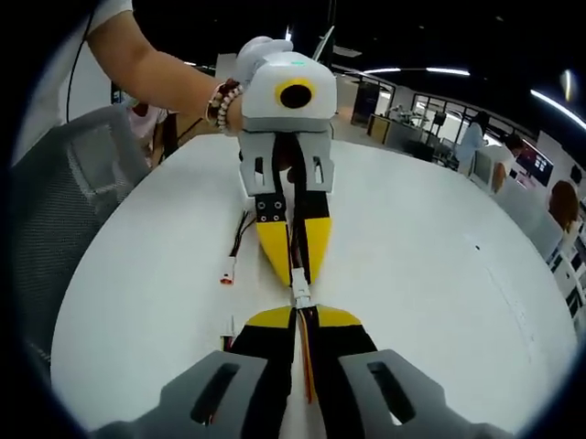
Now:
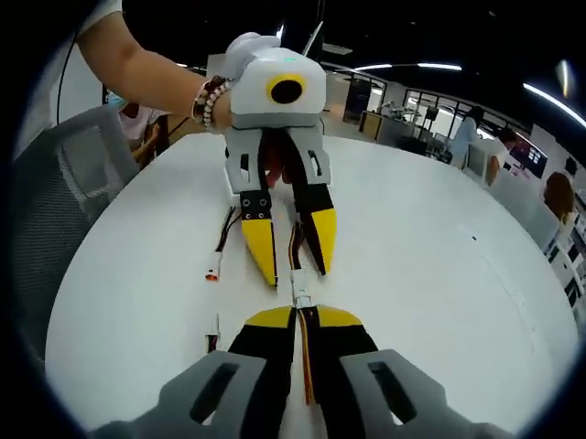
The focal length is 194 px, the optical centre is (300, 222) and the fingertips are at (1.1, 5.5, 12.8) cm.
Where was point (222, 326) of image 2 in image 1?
[236, 328]
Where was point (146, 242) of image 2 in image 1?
[158, 243]
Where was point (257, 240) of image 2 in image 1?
[273, 243]
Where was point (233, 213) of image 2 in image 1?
[247, 218]
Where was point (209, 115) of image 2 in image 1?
[223, 118]
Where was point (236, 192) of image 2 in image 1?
[251, 195]
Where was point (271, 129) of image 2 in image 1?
[283, 133]
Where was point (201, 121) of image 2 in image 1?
[215, 123]
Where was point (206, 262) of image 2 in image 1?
[219, 265]
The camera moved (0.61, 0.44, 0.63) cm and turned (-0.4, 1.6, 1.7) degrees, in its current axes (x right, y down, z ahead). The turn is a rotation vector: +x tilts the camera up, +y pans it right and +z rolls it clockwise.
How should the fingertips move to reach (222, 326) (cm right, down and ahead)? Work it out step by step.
In image 1: (236, 328)
Lens distortion: too large to triangulate
Estimated depth ≈ 10.8 cm
Right of the camera ≈ -5.2 cm
Down from the camera ≈ 7.0 cm
Offset = (right, down, depth) − fingertips = (-5.2, 7.0, 10.8) − (1.1, 5.5, 12.8) = (-6.3, 1.5, -2.0) cm
Between the fingers? no
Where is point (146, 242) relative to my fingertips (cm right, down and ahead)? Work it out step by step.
In image 1: (158, 243)
Lens distortion: too large to triangulate
Estimated depth ≈ 15.0 cm
Right of the camera ≈ -15.7 cm
Down from the camera ≈ 2.1 cm
Offset = (right, down, depth) − fingertips = (-15.7, 2.1, 15.0) − (1.1, 5.5, 12.8) = (-16.8, -3.4, 2.2) cm
Between the fingers? no
